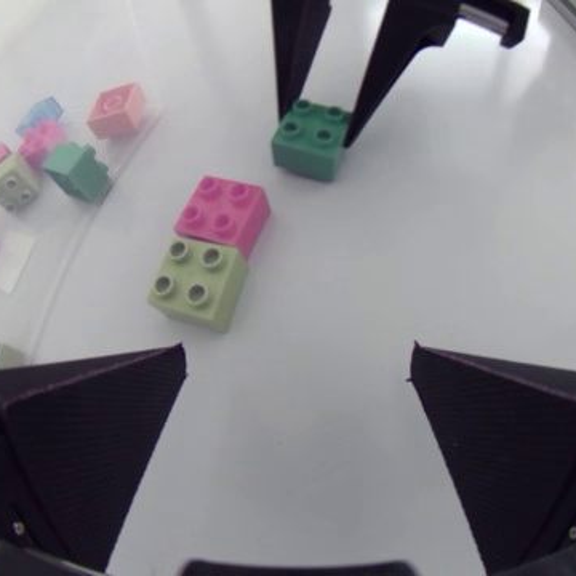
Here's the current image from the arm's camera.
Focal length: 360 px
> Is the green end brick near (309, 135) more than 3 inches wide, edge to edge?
No
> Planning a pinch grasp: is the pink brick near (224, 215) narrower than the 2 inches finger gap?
Yes
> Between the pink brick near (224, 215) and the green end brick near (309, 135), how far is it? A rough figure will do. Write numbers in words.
Two inches
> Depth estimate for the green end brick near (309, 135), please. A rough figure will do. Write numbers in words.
Six inches
